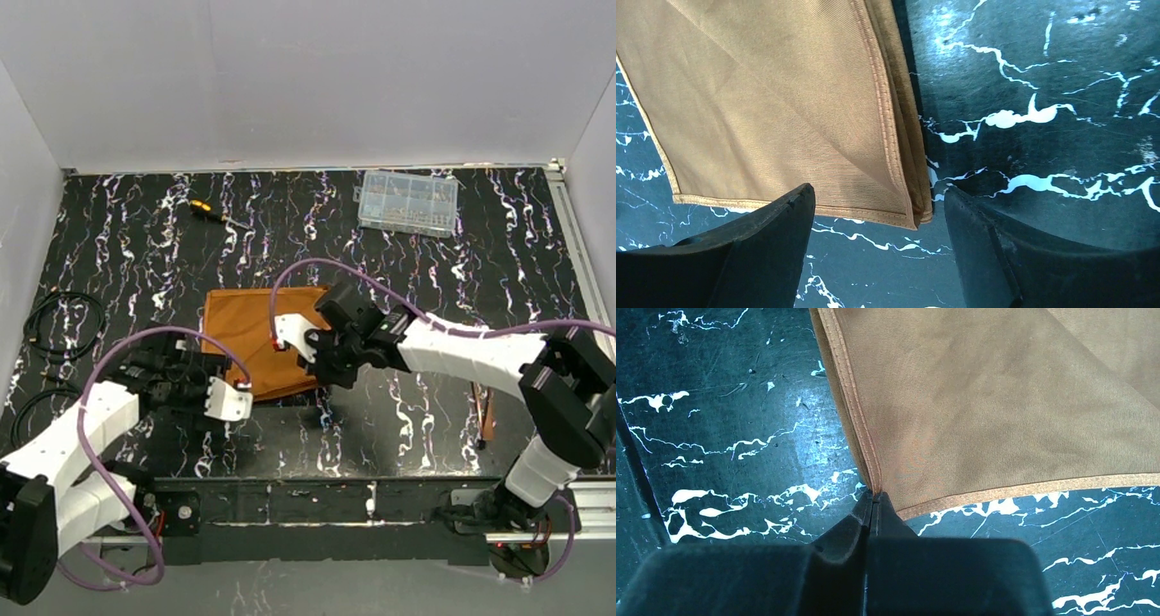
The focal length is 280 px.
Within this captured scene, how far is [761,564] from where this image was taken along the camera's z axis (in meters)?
0.03

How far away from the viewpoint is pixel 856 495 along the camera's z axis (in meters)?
0.19

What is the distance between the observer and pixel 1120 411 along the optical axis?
174 mm

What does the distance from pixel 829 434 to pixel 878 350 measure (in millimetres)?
60

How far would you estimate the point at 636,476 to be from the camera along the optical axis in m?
0.19

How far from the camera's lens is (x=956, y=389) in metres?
0.17

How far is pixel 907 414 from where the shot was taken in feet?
0.57

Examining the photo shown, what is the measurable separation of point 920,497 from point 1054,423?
0.10 meters

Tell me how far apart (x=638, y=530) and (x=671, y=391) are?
0.345ft

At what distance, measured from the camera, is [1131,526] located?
0.661 feet

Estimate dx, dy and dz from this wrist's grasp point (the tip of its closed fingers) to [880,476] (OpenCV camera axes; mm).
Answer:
(3, -11, 22)

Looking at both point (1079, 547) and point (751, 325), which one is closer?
point (751, 325)

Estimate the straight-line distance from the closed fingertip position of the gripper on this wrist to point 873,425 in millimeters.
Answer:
48

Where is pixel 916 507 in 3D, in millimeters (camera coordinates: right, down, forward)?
(18, 29, 186)

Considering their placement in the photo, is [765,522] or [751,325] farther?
[765,522]

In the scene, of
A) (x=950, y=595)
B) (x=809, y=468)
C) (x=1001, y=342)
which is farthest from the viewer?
(x=809, y=468)

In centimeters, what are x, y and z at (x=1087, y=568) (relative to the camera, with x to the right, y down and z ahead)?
(15.2, 7.9, 21.0)

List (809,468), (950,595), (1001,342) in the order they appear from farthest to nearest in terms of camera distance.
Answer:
1. (809,468)
2. (1001,342)
3. (950,595)

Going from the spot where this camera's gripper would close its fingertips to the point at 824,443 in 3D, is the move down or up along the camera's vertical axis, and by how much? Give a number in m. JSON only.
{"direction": "up", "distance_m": 0.031}

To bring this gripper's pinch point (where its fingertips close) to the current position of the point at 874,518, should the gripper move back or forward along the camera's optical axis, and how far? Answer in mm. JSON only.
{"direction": "back", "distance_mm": 48}

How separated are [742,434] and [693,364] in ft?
0.16

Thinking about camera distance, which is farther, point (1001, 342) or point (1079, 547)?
point (1079, 547)

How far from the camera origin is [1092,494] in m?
0.20

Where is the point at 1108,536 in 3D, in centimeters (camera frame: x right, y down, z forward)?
(16.3, 5.3, 20.4)

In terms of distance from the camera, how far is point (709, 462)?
18.5 centimetres

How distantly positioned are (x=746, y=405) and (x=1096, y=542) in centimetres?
26.5
